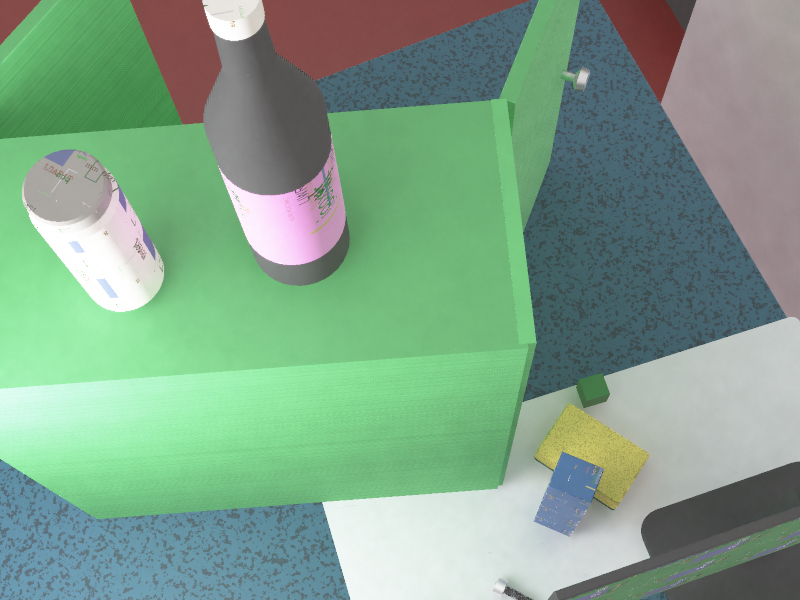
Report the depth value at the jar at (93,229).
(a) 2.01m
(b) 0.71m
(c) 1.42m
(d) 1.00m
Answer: (b) 0.71m
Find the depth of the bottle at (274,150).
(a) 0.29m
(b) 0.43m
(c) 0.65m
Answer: (c) 0.65m
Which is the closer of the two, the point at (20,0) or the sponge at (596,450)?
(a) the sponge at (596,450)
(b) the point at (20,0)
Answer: (a) the sponge at (596,450)
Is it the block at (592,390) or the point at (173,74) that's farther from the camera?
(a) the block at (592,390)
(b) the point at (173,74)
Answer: (b) the point at (173,74)
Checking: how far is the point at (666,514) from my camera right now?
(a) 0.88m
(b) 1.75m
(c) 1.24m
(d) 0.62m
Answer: (c) 1.24m
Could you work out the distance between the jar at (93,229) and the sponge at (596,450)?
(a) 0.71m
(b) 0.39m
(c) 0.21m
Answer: (a) 0.71m
